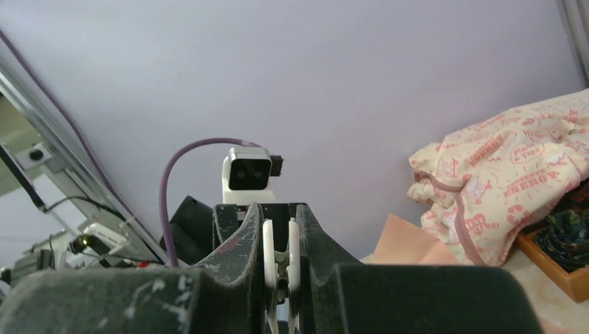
Q1. Point column 535, row 128 — depth, in centimetres?
A1. 48.1 cm

Q2. Give me the range from the camera to point column 238, row 198. In centimetres, please.
A2. 31.8 cm

Q3. What margin of depth does point column 362, row 99 have over point column 176, row 218, in centimetres?
A3. 29.3 cm

Q4. Depth to point column 221, row 220, please. In centimetres, please.
A4. 27.9 cm

Q5. I want to know how far point column 89, row 16 is from the camera. In centimetres, please.
A5. 59.7 cm

